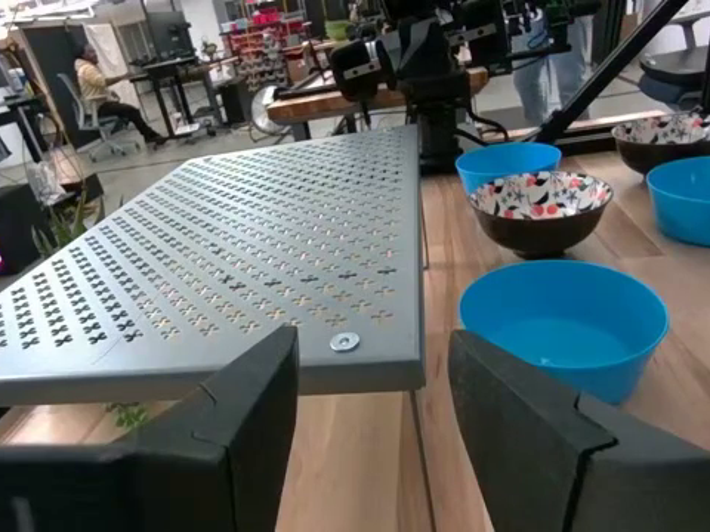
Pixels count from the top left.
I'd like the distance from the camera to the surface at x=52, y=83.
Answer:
Approximately 388.9 cm
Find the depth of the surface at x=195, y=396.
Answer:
Approximately 7.0 cm
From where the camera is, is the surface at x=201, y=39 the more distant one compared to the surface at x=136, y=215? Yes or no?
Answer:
Yes
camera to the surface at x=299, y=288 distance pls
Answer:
Approximately 19.5 cm
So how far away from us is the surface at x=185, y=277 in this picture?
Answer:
Approximately 22.5 cm
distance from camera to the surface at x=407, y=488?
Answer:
Approximately 25.6 cm
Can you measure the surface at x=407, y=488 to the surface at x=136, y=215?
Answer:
Approximately 24.6 cm
